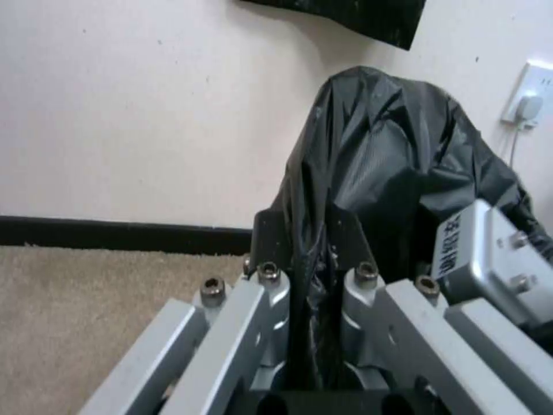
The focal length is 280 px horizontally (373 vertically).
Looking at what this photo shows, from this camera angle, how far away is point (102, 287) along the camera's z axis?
1.758ft

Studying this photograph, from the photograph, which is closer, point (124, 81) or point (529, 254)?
point (529, 254)

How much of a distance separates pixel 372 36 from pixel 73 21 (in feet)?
1.439

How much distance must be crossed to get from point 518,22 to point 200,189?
24.20 inches

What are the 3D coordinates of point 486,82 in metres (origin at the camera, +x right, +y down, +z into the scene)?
(0.399, -0.181, 0.525)

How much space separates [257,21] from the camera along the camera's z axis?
44.4 centimetres

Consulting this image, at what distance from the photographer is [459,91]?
527 millimetres

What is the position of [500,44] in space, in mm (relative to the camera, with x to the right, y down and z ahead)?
(402, -223, 495)

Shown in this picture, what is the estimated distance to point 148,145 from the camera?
0.517 m

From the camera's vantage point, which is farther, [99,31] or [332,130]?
[99,31]

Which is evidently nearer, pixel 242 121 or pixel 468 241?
pixel 468 241

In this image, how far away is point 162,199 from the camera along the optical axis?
0.571 meters

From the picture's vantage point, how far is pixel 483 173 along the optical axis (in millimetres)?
183

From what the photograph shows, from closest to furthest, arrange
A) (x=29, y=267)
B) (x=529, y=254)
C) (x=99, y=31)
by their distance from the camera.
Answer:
(x=529, y=254)
(x=99, y=31)
(x=29, y=267)

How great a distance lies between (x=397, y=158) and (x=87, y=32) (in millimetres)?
478

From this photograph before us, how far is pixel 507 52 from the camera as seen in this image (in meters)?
0.503

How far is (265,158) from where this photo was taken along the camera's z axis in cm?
55.5

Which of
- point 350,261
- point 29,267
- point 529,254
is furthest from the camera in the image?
point 29,267

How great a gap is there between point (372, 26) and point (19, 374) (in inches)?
25.52

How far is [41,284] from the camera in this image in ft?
1.714

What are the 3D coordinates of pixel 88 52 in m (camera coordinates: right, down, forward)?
(-0.291, -0.185, 0.437)

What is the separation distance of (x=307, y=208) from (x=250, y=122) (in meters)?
0.422

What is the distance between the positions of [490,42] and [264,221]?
0.579 meters
